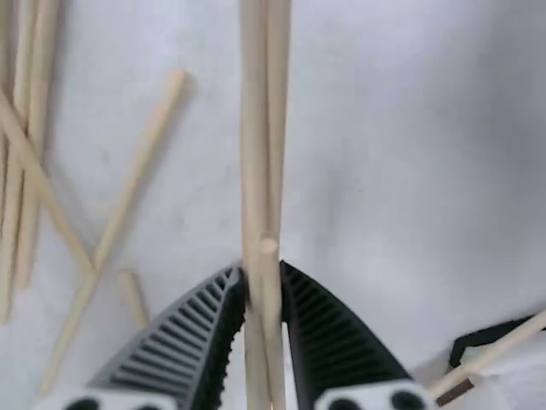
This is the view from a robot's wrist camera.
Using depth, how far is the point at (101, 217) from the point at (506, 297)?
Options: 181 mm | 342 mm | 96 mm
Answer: 181 mm
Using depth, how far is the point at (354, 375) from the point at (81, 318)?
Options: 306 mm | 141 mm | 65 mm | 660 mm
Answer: 141 mm
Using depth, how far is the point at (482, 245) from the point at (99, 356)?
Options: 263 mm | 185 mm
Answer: 185 mm
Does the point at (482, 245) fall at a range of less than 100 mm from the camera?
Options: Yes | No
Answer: No
